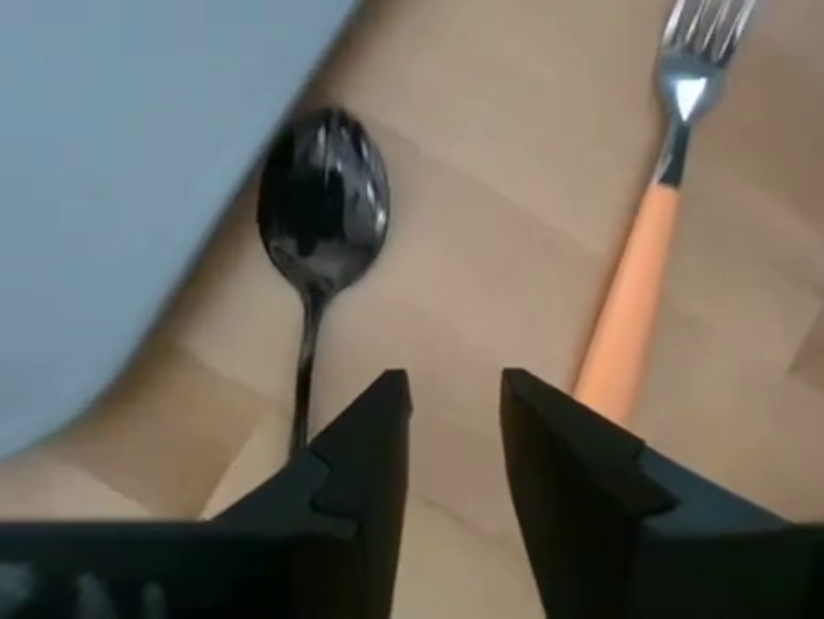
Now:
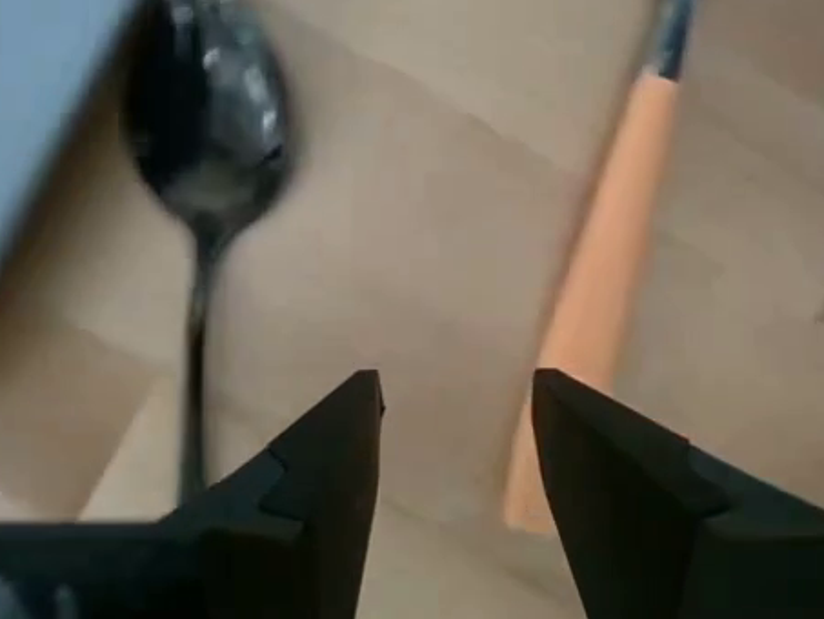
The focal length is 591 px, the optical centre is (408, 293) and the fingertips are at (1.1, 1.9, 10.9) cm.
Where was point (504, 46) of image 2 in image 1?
[549, 158]
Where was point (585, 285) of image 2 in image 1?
[610, 339]
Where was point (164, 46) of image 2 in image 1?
[299, 156]
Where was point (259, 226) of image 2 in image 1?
[355, 287]
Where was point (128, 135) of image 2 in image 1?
[259, 221]
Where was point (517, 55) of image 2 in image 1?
[558, 165]
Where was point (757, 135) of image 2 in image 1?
[739, 231]
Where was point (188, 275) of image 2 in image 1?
[300, 328]
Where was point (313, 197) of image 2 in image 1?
[399, 266]
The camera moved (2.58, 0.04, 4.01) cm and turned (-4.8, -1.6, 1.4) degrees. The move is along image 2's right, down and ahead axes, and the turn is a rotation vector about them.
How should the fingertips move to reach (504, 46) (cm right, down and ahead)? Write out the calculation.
In image 1: (549, 158)
Lens distortion: small
Corrected for the turn = (549, 158) rotated by (4.8, 1.6, -1.4) degrees = (566, 100)
Disparity in x = 566 - 504 = 62 px
Pixels from centre = 566 - 408 = 158 px
Depth = (focal length * move right - pixels from centre * move ahead) / disparity = (591 * 2.58 - 158 * 4.01) / 62 = (1524.78 - 633.58) / 62 = 891.2 / 62 = 14.4 cm
Right of the camera = (x - centre x) * depth / focal length = (504 - 408) * 14.4 / 591 = 2.3 cm
Down from the camera = (y - centre y) * depth / focal length = (46 - 293) * 14.4 / 591 = -6.0 cm
Offset = (right, down, depth) - fingertips = (2.3, -6.0, 14.4) - (1.1, 1.9, 10.9) = (1.2, -7.9, 3.5) cm
Between the fingers? no
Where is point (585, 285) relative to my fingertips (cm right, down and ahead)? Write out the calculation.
In image 1: (610, 339)
Lens distortion: small
Corrected for the turn = (610, 339) rotated by (4.8, 1.6, -1.4) degrees = (629, 284)
Disparity in x = 629 - 585 = 44 px
Pixels from centre = 629 - 408 = 221 px
Depth = (focal length * move right - pixels from centre * move ahead) / disparity = (591 * 2.58 - 221 * 4.01) / 44 = (1524.78 - 886.21) / 44 = 638.57 / 44 = 14.5 cm
Right of the camera = (x - centre x) * depth / focal length = (585 - 408) * 14.5 / 591 = 4.3 cm
Down from the camera = (y - centre y) * depth / focal length = (285 - 293) * 14.5 / 591 = -0.2 cm
Offset = (right, down, depth) - fingertips = (4.3, -0.2, 14.5) - (1.1, 1.9, 10.9) = (3.2, -2.1, 3.6) cm
Between the fingers? no
